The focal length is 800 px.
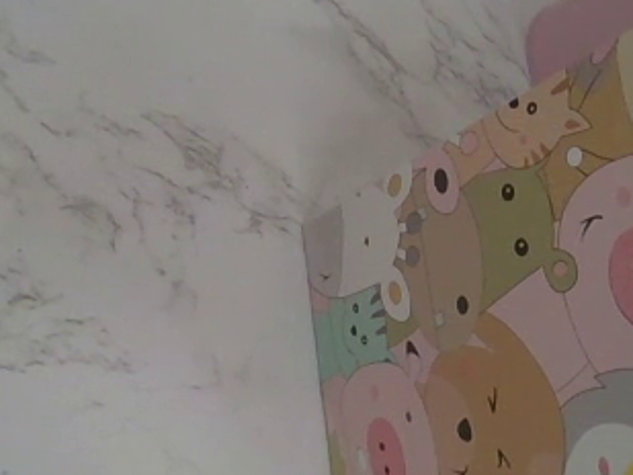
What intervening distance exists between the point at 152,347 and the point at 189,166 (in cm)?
7.8

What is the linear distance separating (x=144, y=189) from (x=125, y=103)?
1.49 inches

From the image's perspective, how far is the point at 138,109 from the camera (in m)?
0.33

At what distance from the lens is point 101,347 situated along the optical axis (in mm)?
288

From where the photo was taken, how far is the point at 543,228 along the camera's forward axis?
0.23 m

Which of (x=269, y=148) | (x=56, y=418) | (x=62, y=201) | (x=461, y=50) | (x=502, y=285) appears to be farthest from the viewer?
(x=461, y=50)

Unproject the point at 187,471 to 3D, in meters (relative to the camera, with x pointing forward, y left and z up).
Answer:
(0.292, 0.048, -0.087)

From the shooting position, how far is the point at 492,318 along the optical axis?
9.88 inches

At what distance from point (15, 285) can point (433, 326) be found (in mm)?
148

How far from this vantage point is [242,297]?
326 mm

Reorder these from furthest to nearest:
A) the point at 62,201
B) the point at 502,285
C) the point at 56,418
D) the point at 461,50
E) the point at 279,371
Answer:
1. the point at 461,50
2. the point at 279,371
3. the point at 62,201
4. the point at 56,418
5. the point at 502,285

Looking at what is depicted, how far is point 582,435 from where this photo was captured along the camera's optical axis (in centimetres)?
22.1

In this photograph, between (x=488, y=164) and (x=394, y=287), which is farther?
(x=394, y=287)

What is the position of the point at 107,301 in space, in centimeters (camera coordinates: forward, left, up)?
(29.5, 7.9, -2.4)

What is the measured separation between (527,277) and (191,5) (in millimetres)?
202

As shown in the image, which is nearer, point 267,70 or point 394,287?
point 394,287

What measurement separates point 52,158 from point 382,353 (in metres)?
0.14

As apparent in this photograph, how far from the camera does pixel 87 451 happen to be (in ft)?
0.90

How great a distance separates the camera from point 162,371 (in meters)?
0.30

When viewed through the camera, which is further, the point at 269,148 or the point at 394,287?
the point at 269,148

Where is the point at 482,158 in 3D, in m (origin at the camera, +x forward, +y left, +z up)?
(0.256, -0.052, 0.025)

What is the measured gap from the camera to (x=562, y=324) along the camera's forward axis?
0.23 metres

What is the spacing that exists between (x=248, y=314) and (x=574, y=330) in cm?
14.0
